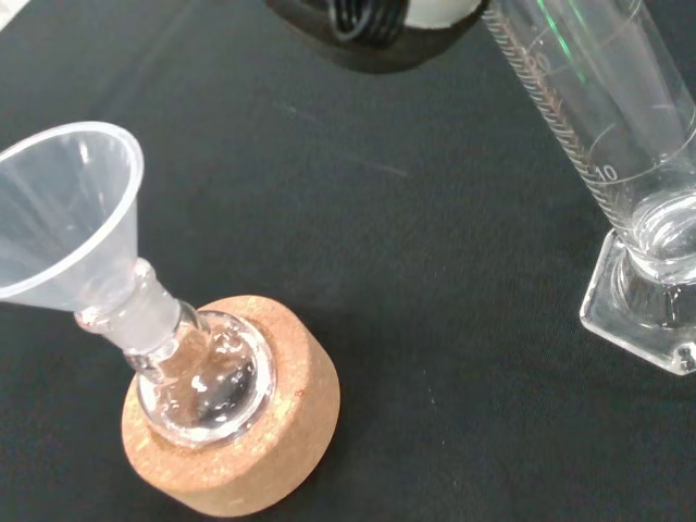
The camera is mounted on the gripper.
> Tell me the distance from the viewpoint to the point at (582, 260). No need to be exact. Write numbers in words.
two hundred fifty-eight millimetres
> Tell me the distance from the viewpoint to the point at (157, 131). No need to be exact. Write numbers in words.
four hundred twenty-nine millimetres
> Tell me the distance from the viewpoint to the point at (550, 482). No need to be exact. Write numbers in words.
two hundred fourteen millimetres
> Tell me the distance from the viewpoint to the point at (505, 123). No need to be exact. Write numbers in words.
three hundred eighteen millimetres
> Tell me the distance from the viewpoint to the point at (501, 492). No need to be exact. Write numbers in words.
two hundred eighteen millimetres
> Tell me the distance from the viewpoint to the point at (342, 234). No need to be exact. Write numbers in words.
three hundred fourteen millimetres
> I want to know how far the point at (23, 116) is from the camera. No need to be exact. Write numbers in words.
five hundred eleven millimetres
> Distance of the point at (501, 492) relative to the point at (582, 260)? No need to be exact. Write numbers in words.
ninety-five millimetres
